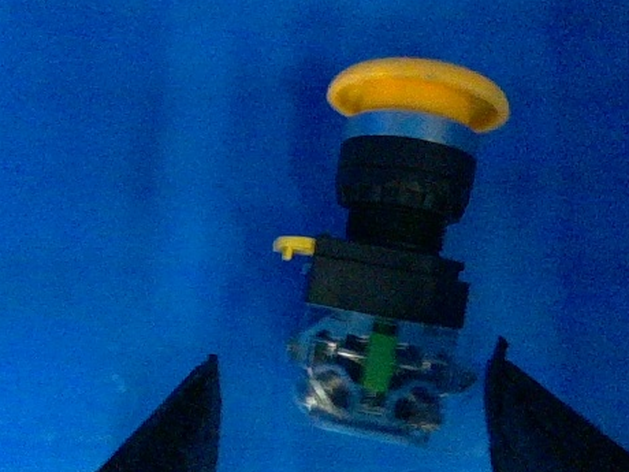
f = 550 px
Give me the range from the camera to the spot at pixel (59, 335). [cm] ~14.8 cm
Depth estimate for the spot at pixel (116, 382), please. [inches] ~5.7 in
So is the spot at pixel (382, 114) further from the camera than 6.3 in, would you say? no
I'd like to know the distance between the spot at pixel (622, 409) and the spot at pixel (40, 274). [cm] ~15.8 cm
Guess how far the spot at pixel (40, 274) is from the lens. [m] ~0.150 m
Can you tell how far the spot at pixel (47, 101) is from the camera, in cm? ~15.7 cm
